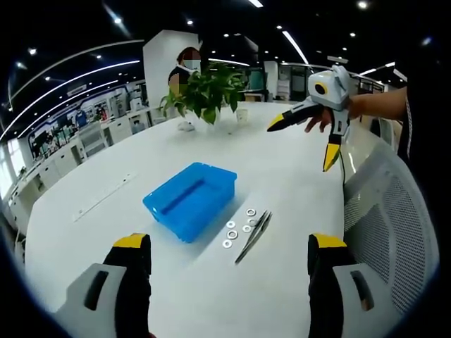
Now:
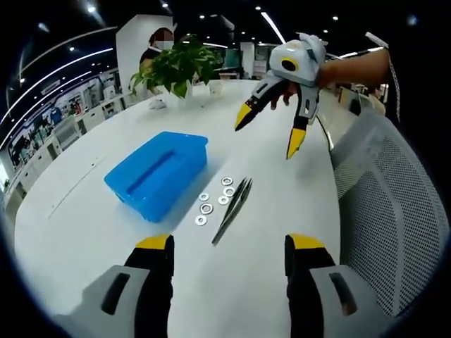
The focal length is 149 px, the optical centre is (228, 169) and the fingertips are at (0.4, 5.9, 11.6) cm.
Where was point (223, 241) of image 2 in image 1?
[245, 261]
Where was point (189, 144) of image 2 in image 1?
[219, 178]
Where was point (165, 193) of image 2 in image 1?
[200, 220]
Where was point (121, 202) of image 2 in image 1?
[156, 221]
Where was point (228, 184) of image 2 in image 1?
[252, 215]
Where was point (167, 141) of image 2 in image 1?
[199, 172]
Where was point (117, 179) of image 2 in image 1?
[154, 201]
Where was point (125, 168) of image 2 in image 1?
[161, 192]
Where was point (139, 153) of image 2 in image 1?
[173, 180]
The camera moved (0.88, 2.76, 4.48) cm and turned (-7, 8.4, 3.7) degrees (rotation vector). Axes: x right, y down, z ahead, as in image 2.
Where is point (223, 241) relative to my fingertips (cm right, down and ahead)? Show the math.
Same point in image 1: (245, 261)
Lens distortion: too large to triangulate
Depth ≈ 16.8 cm
Right of the camera ≈ -0.6 cm
Down from the camera ≈ 8.9 cm
From the fingertips = (right, down, depth) − fingertips = (-0.6, 8.9, 16.8) − (0.4, 5.9, 11.6) = (-1.0, 3.0, 5.2) cm
Between the fingers? no
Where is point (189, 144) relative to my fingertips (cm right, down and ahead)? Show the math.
Same point in image 1: (219, 178)
Lens distortion: too large to triangulate
Depth ≈ 28.1 cm
Right of the camera ≈ -7.6 cm
Down from the camera ≈ -4.8 cm
From the fingertips = (right, down, depth) − fingertips = (-7.6, -4.8, 28.1) − (0.4, 5.9, 11.6) = (-8.0, -10.7, 16.5) cm
Between the fingers? no
